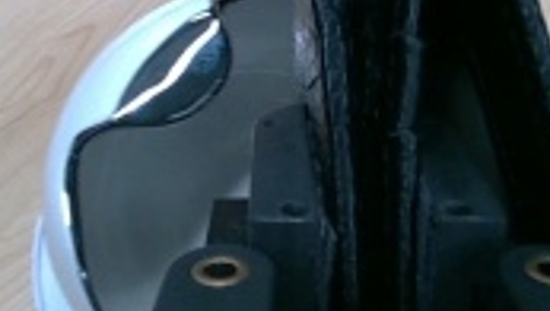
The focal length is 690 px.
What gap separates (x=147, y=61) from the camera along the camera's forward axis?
18.7 centimetres

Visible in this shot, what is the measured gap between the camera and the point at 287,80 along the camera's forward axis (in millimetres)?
194

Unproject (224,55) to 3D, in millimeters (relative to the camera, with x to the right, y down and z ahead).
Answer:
(-14, -28, 191)

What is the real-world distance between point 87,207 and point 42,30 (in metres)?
0.177

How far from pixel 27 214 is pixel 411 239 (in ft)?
0.807

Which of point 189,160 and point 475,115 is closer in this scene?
point 475,115

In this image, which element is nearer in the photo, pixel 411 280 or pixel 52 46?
pixel 411 280

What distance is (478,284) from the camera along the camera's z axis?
78 mm

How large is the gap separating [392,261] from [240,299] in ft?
0.078

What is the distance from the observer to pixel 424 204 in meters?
0.082

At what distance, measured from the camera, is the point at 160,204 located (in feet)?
0.617

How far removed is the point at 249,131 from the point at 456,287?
0.118 metres

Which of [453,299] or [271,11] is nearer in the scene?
[453,299]

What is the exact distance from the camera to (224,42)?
0.192 metres

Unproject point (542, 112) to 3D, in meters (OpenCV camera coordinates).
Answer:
(0.034, -0.006, 0.087)

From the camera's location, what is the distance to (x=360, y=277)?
3.35 inches

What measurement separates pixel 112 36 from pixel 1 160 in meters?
0.078

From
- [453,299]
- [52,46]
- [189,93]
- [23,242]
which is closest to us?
[453,299]

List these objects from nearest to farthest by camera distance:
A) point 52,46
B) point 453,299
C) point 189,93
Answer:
point 453,299 → point 189,93 → point 52,46

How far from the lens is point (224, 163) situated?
0.191 meters

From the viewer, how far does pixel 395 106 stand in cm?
8.8

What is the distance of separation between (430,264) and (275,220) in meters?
0.019

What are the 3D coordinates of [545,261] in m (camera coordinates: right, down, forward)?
(0.029, 0.011, 0.074)
